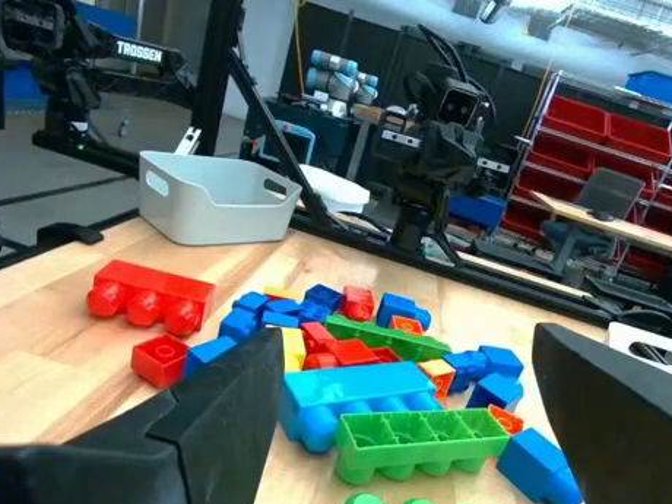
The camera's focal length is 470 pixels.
<question>If the small red block seen at <159, 355> tows the small blue block seen at <497, 389> behind it, which way is the pair heading in the image, right or left?</question>
<answer>left</answer>
<question>If a person looks straight into the lens, is the small blue block seen at <497, 389> on their left side relative to the small red block seen at <159, 355>?</question>
<answer>yes</answer>
